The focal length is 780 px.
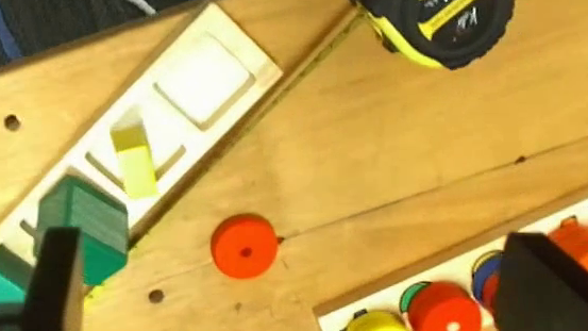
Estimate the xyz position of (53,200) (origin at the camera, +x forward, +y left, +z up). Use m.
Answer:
(0.382, 0.121, -0.018)

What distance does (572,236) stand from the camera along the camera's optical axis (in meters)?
0.483

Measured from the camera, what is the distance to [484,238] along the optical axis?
1.592 ft

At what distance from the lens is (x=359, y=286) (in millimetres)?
481

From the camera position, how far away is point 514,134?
0.467 m

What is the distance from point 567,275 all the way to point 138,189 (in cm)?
27.4

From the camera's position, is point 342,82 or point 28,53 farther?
point 28,53

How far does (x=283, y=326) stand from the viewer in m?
0.478

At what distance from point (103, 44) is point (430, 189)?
0.204 meters

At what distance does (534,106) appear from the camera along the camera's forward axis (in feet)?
1.522

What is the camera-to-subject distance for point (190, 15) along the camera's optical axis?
0.395 metres

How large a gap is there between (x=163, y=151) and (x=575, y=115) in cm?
23.2

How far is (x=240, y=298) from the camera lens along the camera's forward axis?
0.463 m

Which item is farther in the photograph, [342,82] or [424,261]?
[424,261]

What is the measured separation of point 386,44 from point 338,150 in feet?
0.206

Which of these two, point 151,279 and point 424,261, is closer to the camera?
point 151,279

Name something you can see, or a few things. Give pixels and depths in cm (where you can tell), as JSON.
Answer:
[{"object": "loose ring", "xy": [245, 247]}, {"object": "five-column peg board", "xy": [332, 326], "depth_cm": 48.0}]

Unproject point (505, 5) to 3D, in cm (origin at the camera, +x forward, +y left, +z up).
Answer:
(40.0, -9.9, 7.7)
